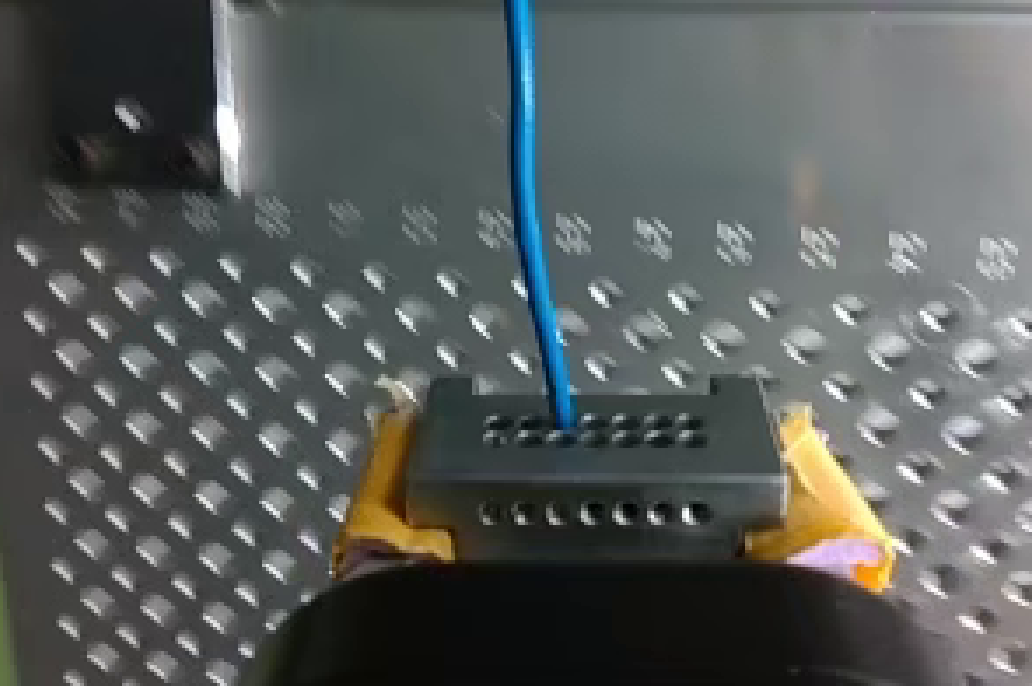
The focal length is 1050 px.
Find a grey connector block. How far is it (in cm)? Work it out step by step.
Pixel: (648, 484)
Edges: (407, 469), (781, 469)
Size in pixels = 781 - 407 = 374 px
True size ~ 4.0 cm
Depth = focal length * true size / size in pixels = 1050 * 4.0 / 374 = 11.2 cm
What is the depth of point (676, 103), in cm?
24.9
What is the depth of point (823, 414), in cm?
26.3
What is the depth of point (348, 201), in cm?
27.1
